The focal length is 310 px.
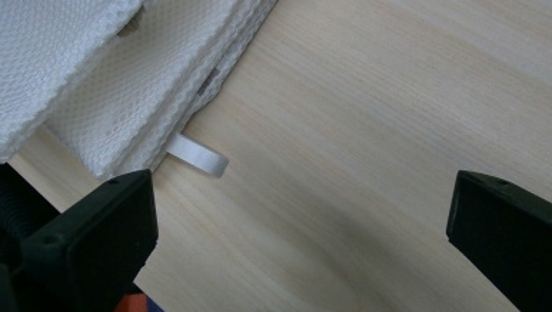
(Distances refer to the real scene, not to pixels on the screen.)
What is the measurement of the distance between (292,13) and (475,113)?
0.099 meters

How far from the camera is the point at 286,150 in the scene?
0.152m

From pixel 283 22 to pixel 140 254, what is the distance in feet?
0.422

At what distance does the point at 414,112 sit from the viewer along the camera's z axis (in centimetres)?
14.4

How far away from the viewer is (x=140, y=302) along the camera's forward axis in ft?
0.564

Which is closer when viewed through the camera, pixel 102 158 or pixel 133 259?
pixel 133 259

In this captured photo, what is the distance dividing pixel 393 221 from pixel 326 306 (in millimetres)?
50

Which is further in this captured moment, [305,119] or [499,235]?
[305,119]

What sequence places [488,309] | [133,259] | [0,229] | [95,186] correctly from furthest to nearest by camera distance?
[0,229] > [95,186] > [488,309] > [133,259]

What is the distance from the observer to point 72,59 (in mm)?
120

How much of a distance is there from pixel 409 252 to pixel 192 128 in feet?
0.394

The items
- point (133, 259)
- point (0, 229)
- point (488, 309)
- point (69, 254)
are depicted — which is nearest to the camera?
point (69, 254)

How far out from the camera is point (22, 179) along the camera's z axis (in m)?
0.191

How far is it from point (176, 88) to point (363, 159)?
9.5cm

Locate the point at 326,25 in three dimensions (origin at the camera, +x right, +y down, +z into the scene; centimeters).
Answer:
(2.5, -6.5, 15.6)

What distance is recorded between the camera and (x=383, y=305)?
5.36 inches

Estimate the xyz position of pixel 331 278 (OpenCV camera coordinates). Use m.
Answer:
(0.025, 0.056, 0.141)

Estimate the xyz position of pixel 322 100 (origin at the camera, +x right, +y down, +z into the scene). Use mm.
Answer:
(23, -27, 152)

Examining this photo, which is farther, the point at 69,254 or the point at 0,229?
the point at 0,229

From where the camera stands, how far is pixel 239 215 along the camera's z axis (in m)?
0.152

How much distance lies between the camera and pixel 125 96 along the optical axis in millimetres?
147

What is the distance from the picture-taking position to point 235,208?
6.01 inches

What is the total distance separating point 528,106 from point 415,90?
0.154 feet
